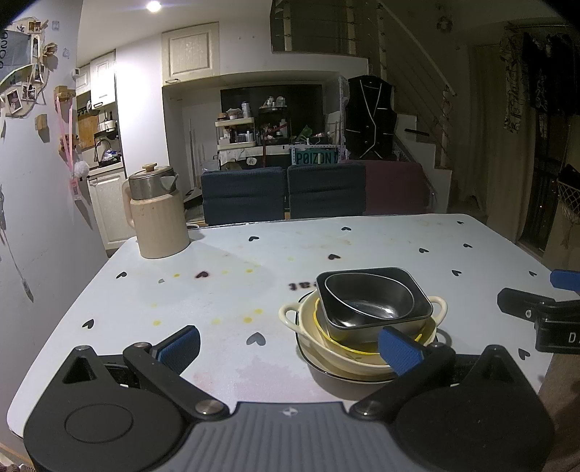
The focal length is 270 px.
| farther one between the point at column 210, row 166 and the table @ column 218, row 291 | The point at column 210, row 166. |
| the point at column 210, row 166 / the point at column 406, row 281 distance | 2.52 metres. |
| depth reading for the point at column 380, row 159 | 2.08 metres. |
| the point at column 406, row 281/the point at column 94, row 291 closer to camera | The point at column 406, row 281. |
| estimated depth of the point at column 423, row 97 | 1.88 metres. |
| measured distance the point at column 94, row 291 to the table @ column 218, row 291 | 0.32 metres. |
